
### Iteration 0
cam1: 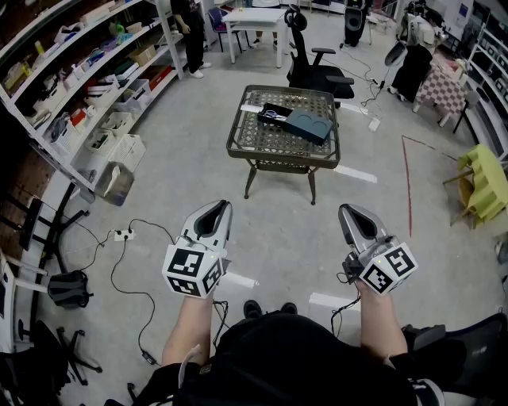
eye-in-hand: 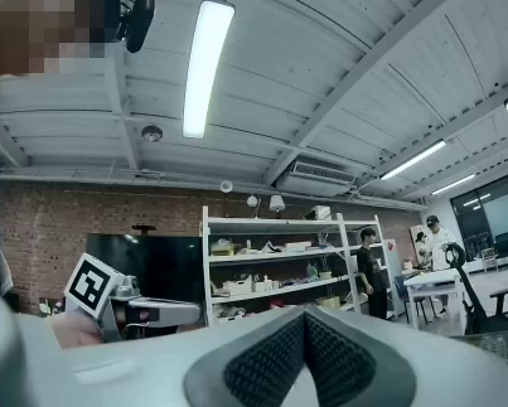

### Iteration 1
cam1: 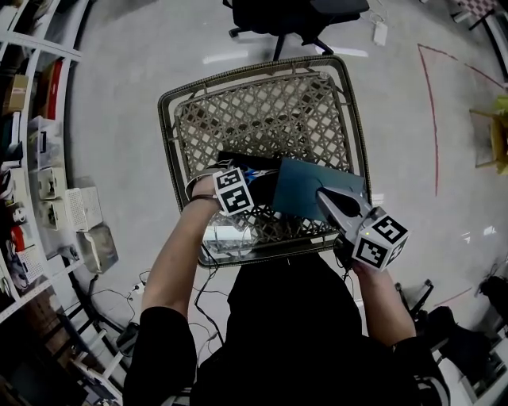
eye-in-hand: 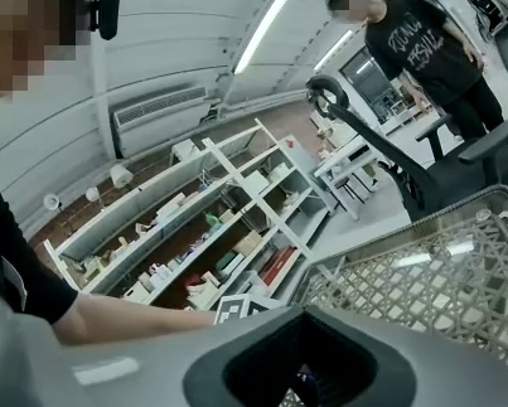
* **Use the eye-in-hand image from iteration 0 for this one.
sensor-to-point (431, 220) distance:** 2.04 m
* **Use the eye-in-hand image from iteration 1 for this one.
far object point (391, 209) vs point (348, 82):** point (348, 82)
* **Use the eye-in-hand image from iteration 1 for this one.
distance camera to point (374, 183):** 2.34 m
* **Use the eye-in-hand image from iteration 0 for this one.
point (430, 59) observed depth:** 1.11 m
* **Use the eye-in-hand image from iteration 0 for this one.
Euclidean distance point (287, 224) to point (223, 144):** 1.36 m
